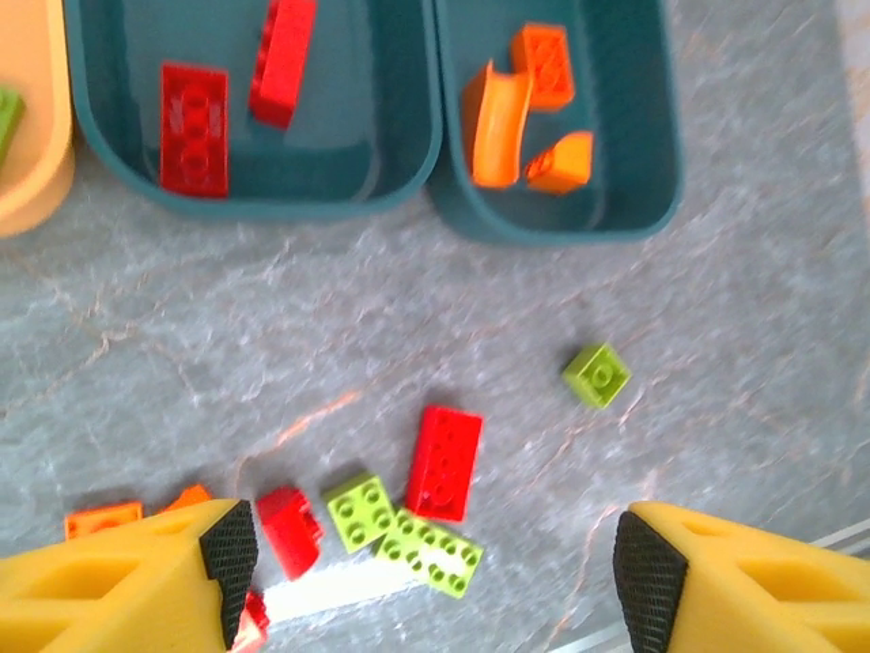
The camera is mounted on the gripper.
Which half of the frame is the better place to drop a tool that must not touch the part of the light orange tray at x=41, y=196, right or left?
right
Should a centred tool travel away from or towards the right side of the frame to grab the light orange tray at x=41, y=196?
away from
